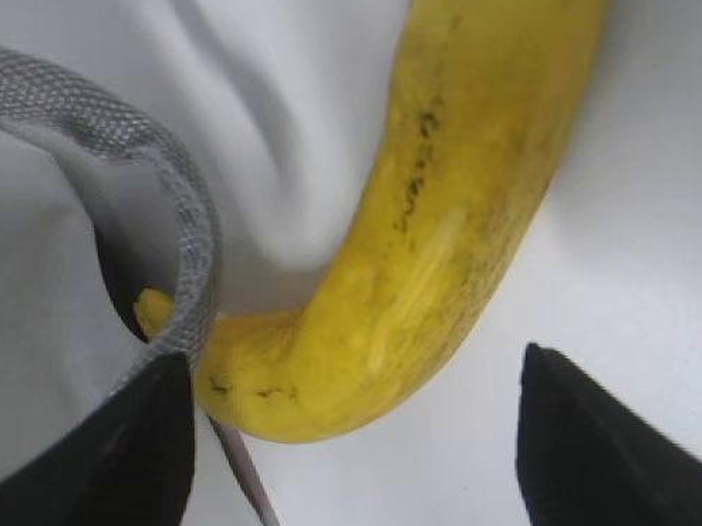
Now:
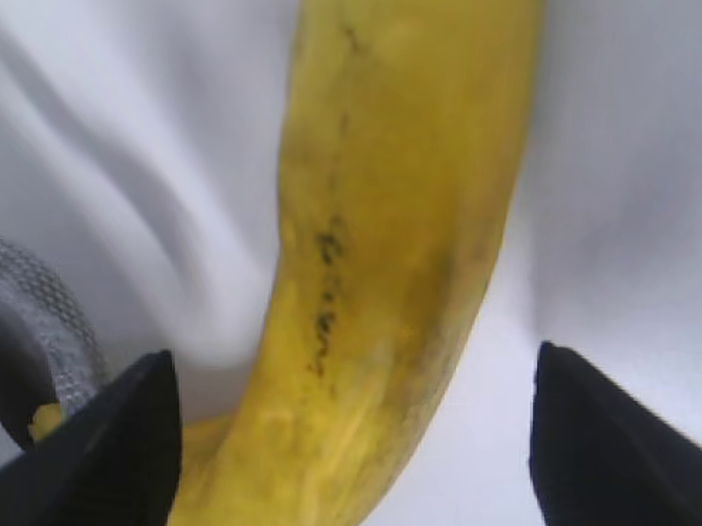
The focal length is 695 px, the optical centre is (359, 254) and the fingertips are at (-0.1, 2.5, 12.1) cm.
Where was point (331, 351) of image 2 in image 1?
[416, 211]
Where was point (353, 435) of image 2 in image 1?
[423, 286]
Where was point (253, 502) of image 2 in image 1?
[329, 350]
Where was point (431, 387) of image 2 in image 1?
[490, 261]
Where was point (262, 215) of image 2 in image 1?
[362, 128]
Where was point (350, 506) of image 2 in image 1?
[410, 358]
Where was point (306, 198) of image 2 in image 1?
[414, 84]
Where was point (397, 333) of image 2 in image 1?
[471, 196]
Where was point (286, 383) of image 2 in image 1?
[373, 242]
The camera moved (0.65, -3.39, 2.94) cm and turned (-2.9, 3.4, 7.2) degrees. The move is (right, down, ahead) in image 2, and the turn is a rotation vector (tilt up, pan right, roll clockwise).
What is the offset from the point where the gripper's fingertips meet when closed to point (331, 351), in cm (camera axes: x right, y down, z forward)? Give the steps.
Same point in image 1: (416, 211)
Lens distortion: small
Without the rotation = (416, 211) rotated by (2.9, -3.4, -7.2) degrees = (367, 172)
Disparity in y = 172 − 351 = -179 px
Pixels from centre = 172 − 254 = -82 px
Depth = (focal length × move down − pixels from centre × move ahead) / disparity = (695 × (-3.39) − (-82) × 2.94) / (-179) = (-2356.05 − (-241.08)) / (-179) = -2114.97 / (-179) = 11.8 cm
Right of the camera = (x − centre x) × depth / focal length = (331 − 359) × 11.8 / 695 = -0.5 cm
Down from the camera = (y − centre y) × depth / focal length = (351 − 254) × 11.8 / 695 = 1.6 cm
Offset = (right, down, depth) − fingertips = (-0.5, 1.6, 11.8) − (-0.1, 2.5, 12.1) = (-0.4, -0.9, -0.3) cm
Would closing now pinch that exact spot? yes
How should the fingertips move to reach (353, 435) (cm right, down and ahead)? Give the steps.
Same point in image 1: (423, 286)
Lens distortion: small
Without the rotation = (423, 286) rotated by (2.9, -3.4, -7.2) degrees = (383, 245)
Disparity in y = 245 − 435 = -190 px
Pixels from centre = 245 − 254 = -9 px
Depth = (focal length × move down − pixels from centre × move ahead) / disparity = (695 × (-3.39) − (-9) × 2.94) / (-190) = (-2356.05 − (-26.46)) / (-190) = -2329.59 / (-190) = 12.3 cm
Right of the camera = (x − centre x) × depth / focal length = (353 − 359) × 12.3 / 695 = -0.1 cm
Down from the camera = (y − centre y) × depth / focal length = (435 − 254) × 12.3 / 695 = 3.2 cm
Offset = (right, down, depth) − fingertips = (-0.1, 3.2, 12.3) − (-0.1, 2.5, 12.1) = (0.0, 0.7, 0.2) cm
Would closing now pinch that exact spot? yes
